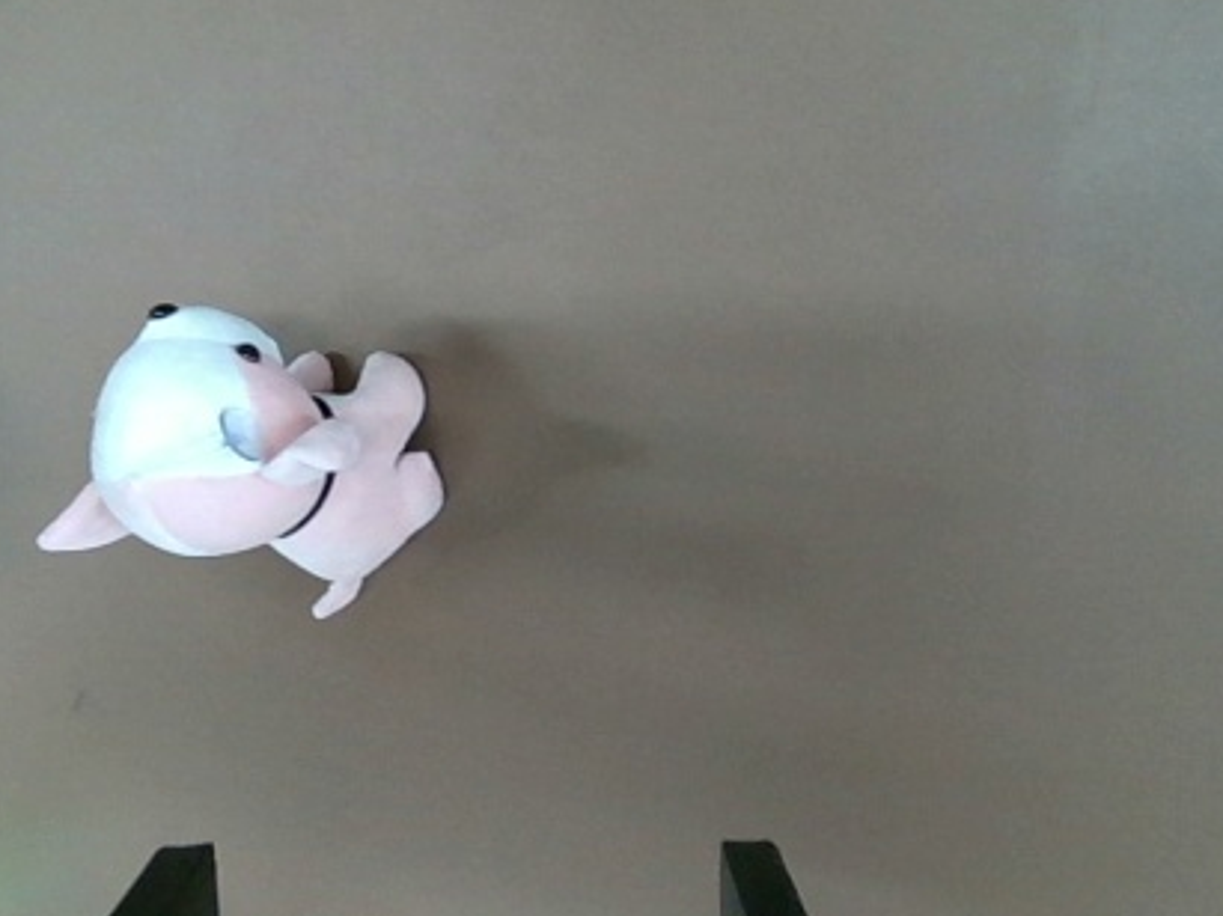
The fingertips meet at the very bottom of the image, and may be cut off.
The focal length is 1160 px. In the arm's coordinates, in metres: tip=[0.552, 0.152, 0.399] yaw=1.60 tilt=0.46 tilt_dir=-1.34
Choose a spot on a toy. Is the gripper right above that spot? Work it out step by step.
Toy: at (227, 447)
Going straight down, the gripper lands at: (903, 428)
Gap right in the picture ≈ -0.252 m
Gap up in the picture ≈ 0.001 m
Picture right, in the arm's axes = (cos(yaw), sin(yaw)) = (cos(1.60), sin(1.60)) = (-0.029, 1.000)
Picture up, in the arm's axes = (-sin(yaw), cos(yaw)) = (-1.000, -0.029)
Move = gap right * picture right + gap up * picture up = -0.252 * (-0.029, 1.000) + 0.001 * (-1.000, -0.029) = (0.006, -0.252) m
Goal = tip + move = (0.552, 0.152) + (0.006, -0.252) = (0.558, -0.100) m
Distance to move = sqrt(0.006^2 + (-0.252)^2) = 0.252 m
Lined up (within 0.02 m)? 0.252 >= 0.02, so no
